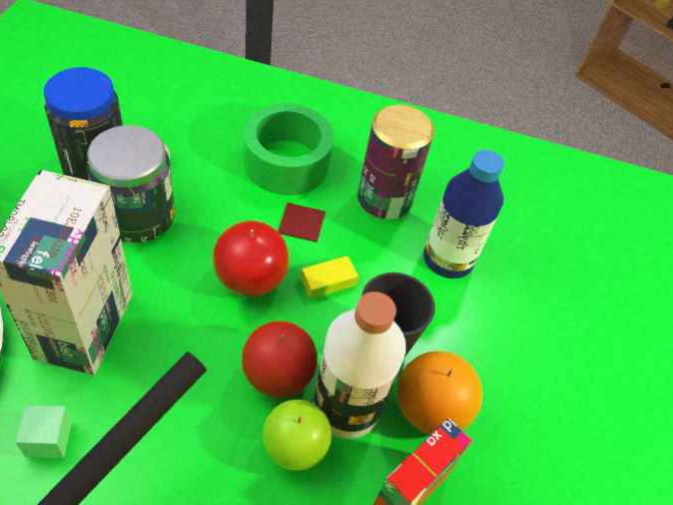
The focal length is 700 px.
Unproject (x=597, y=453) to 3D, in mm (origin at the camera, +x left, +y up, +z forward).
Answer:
(-246, -189, 670)

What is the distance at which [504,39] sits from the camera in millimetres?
2506

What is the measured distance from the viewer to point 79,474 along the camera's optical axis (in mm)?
499

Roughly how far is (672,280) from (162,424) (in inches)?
22.86

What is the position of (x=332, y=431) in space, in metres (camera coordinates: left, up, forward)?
(0.003, -0.165, 0.645)

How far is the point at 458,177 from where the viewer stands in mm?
696

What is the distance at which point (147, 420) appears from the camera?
0.521m

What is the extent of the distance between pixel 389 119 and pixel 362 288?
0.180 meters

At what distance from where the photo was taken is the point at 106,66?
917 mm

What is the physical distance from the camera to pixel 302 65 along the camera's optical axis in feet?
7.539

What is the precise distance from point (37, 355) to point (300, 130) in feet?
1.312

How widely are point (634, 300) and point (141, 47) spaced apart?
0.701m

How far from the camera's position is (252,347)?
0.630m

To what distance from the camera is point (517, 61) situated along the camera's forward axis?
7.996 ft

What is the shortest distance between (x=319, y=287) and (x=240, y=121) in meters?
0.277

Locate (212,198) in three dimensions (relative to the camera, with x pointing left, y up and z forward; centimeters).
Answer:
(14.3, 6.2, 80.2)

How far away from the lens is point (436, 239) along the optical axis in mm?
745
